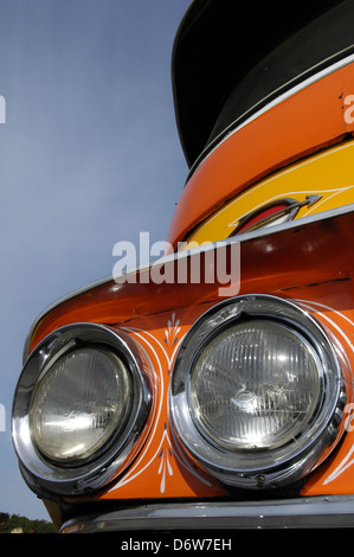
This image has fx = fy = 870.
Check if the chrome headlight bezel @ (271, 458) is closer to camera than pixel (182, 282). Yes.
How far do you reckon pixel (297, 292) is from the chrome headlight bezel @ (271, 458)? Around 254 millimetres.
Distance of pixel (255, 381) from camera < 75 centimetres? No.
